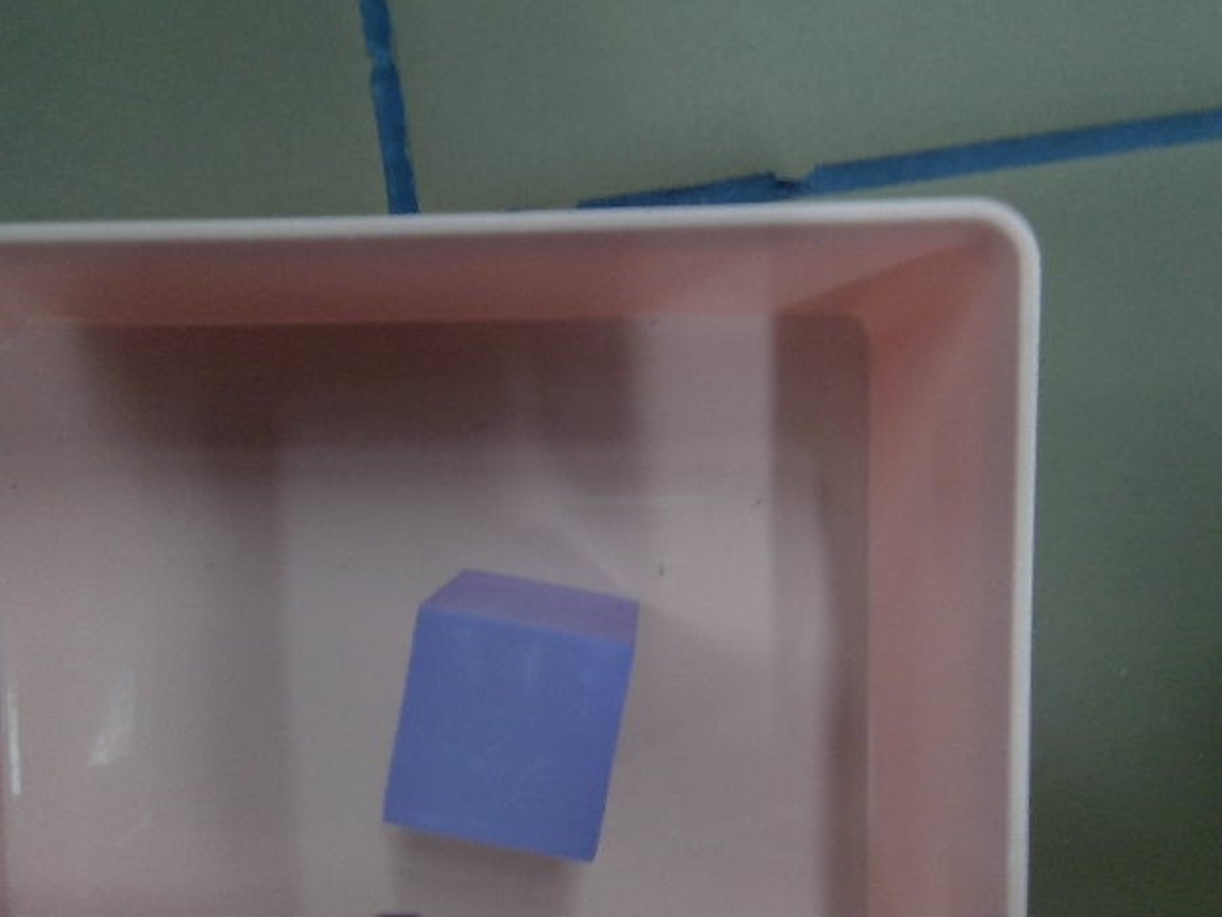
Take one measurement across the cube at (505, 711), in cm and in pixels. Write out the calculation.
True size ≈ 5.9 cm
Edges: (405, 693), (617, 731)
Apparent size = sqrt((617 - 405)^2 + (731 - 693)^2) = 215 px
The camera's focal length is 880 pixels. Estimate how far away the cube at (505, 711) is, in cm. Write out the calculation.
Depth = focal length * true size / apparent size = 880 * 5.9 / 215 = 24.1 cm
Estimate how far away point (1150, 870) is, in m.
0.300
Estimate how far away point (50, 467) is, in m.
0.305
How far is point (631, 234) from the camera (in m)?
0.201
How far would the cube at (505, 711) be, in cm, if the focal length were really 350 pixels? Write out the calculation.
Depth = focal length * true size / apparent size = 350 * 5.9 / 215 = 9.6 cm
